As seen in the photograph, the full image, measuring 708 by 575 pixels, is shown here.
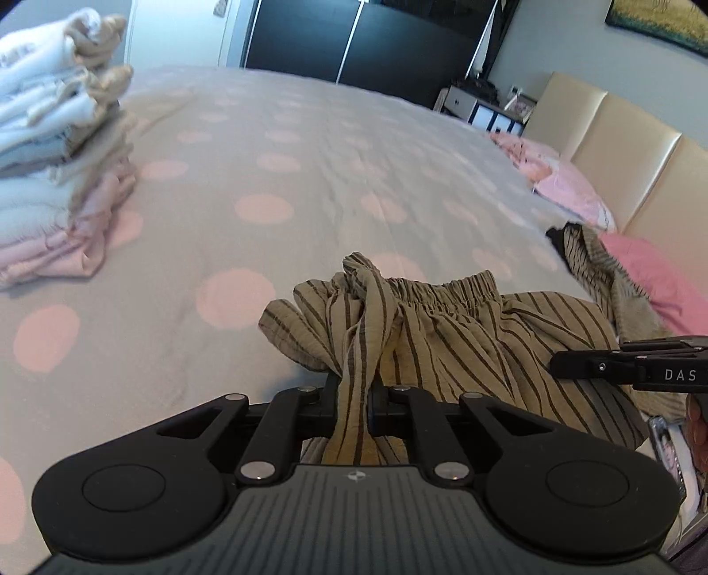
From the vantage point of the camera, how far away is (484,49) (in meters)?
1.85

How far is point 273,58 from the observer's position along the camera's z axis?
6.052 ft

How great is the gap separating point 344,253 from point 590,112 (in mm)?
1529

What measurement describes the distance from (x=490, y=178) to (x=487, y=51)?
199.0 centimetres

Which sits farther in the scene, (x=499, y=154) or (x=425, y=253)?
(x=499, y=154)

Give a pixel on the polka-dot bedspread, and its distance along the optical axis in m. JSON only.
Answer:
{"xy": [310, 168], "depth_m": 0.510}

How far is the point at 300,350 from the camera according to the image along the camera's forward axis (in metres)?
0.15

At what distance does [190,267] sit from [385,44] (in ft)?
7.78

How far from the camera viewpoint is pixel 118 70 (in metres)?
0.22

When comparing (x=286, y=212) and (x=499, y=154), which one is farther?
(x=499, y=154)

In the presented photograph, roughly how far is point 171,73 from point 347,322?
1367 millimetres

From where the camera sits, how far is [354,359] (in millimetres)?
126

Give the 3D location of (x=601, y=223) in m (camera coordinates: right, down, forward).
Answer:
(0.878, -0.265, 0.924)

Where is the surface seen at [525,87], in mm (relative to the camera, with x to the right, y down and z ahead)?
(1107, -1380, 1639)

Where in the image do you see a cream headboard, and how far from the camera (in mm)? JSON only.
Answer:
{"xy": [620, 146], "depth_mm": 931}

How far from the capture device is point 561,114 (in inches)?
49.12

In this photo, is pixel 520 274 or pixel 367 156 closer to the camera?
pixel 520 274

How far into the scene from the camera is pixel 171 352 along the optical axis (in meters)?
0.22

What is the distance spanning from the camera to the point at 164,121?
0.53 metres
